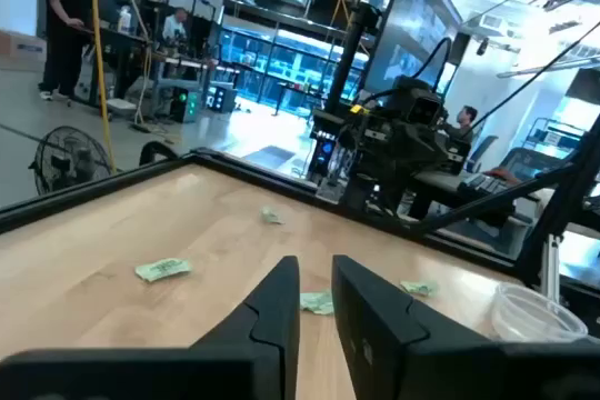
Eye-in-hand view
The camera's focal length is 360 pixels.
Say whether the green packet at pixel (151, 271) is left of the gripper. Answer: Yes.
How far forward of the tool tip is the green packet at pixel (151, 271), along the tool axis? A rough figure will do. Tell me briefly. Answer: 25 centimeters more.
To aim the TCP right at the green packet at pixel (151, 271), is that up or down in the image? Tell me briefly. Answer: The gripper should go down.
